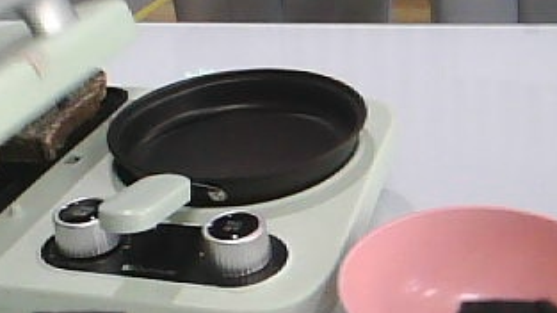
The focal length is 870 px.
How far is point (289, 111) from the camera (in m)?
0.613
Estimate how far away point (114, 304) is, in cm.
42.5
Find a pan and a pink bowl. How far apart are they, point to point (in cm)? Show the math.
Pan: at (255, 134), depth ≈ 58.8 cm
Pink bowl: at (429, 262), depth ≈ 45.8 cm
Difference across the image ≈ 11.5 cm
Depth difference = 58.8 − 45.8 = 13.0 cm
Straight-line distance = √(difference across the image² + depth difference²) = √(11.5² + 13.0²) = 17.4 cm
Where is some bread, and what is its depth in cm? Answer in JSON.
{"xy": [41, 141], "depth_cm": 56.4}
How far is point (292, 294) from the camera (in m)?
0.413
